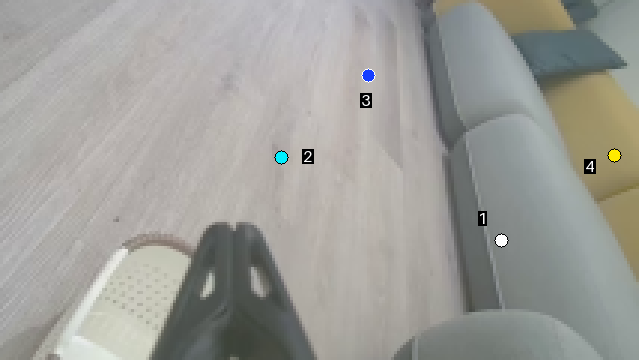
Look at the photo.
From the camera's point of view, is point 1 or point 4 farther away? point 4
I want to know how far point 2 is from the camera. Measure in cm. 102.2
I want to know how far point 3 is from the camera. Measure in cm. 175.8
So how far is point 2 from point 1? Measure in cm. 80.3
